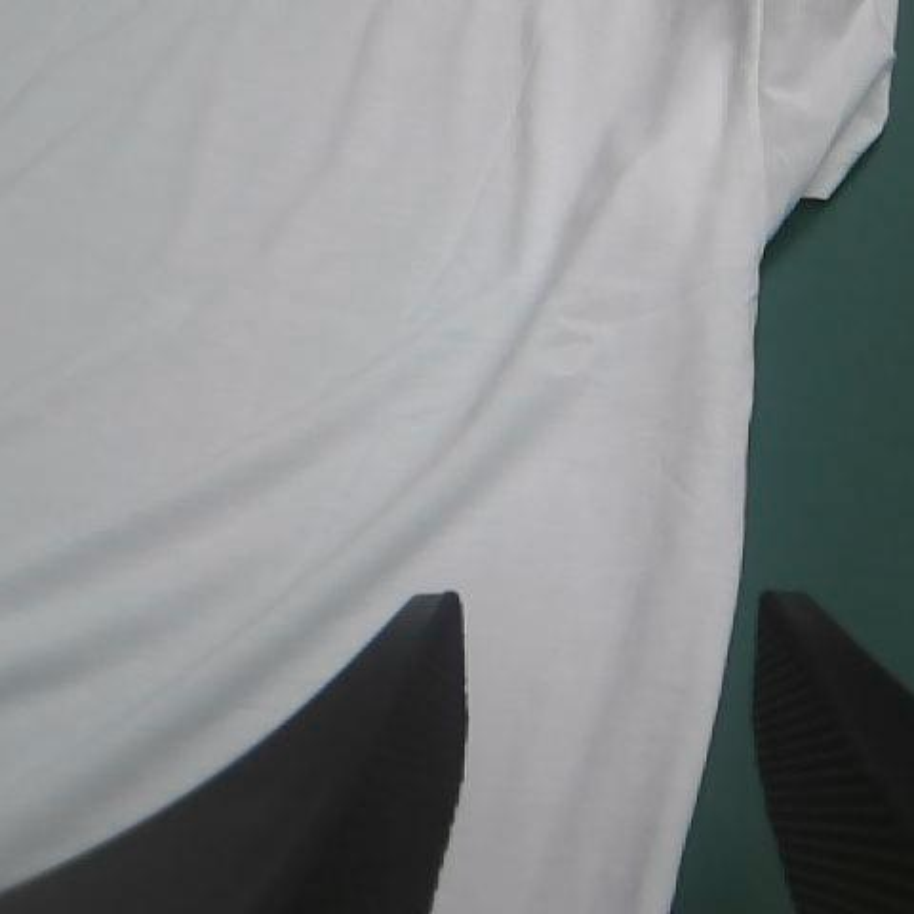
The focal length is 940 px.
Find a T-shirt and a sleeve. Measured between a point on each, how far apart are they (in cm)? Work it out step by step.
T-shirt: at (372, 286), depth: about 37.3 cm
Sleeve: at (825, 48), depth: about 41.8 cm
Difference across the image: about 22.0 cm
Depth difference = 41.8 - 37.3 = 4.5 cm
Straight-line distance = sqrt(difference across the image^2 + depth difference^2) = sqrt(22.0^2 + 4.5^2) = 22.5 cm
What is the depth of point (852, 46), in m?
0.42
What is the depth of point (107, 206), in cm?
40.7
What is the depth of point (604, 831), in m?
0.27
